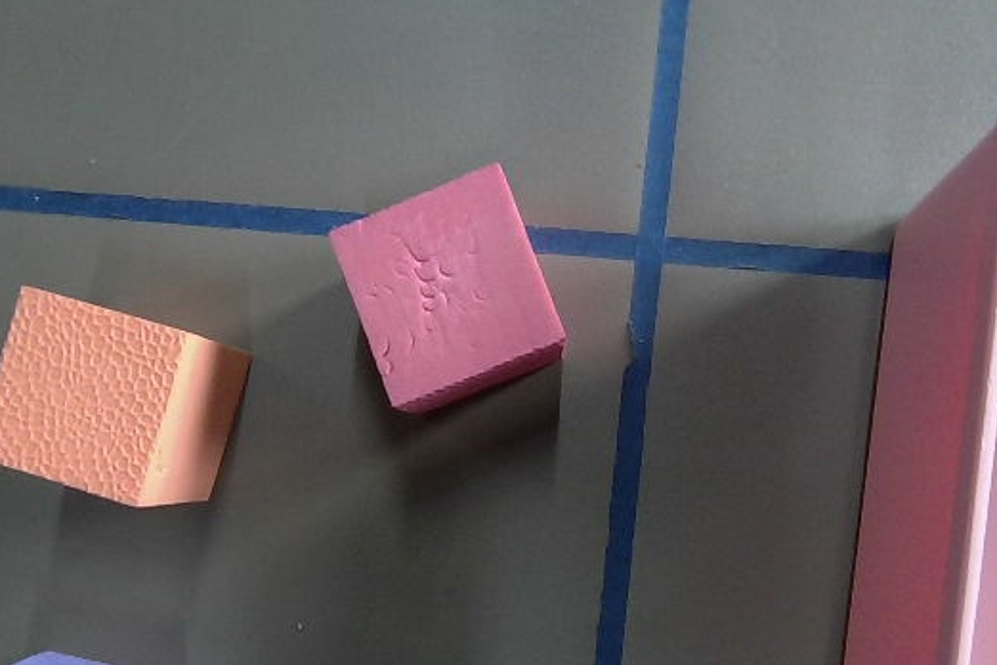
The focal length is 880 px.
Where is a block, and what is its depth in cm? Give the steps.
Pixel: (457, 312)
Edges: (363, 324), (536, 258)
Size in the image = √((536 − 363)² + (324 − 258)²) = 185 px
True size ≈ 5.9 cm
Depth = focal length × true size / size in the image = 880 × 5.9 / 185 = 28.1 cm
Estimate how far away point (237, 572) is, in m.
0.346
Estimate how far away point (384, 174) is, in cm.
34.4
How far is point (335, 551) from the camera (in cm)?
34.3
